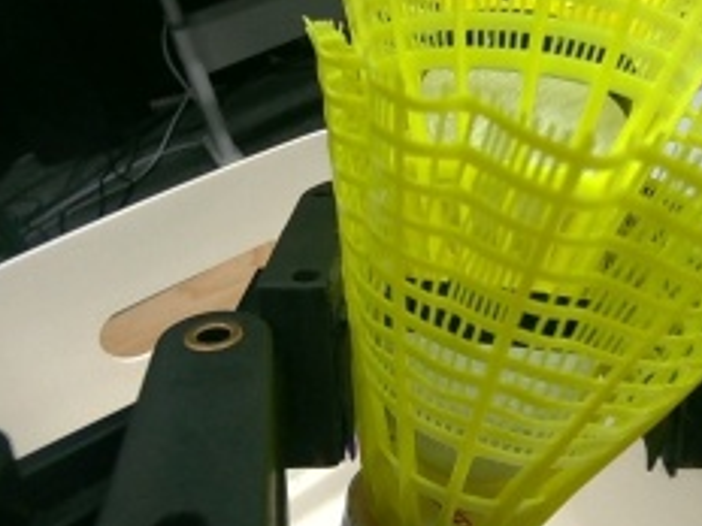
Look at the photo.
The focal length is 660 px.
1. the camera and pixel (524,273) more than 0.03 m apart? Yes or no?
yes
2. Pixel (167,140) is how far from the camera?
1.8 m
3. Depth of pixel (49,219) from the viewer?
1.7 m
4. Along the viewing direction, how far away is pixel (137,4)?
1.5 m
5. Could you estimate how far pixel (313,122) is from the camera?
1.9 m
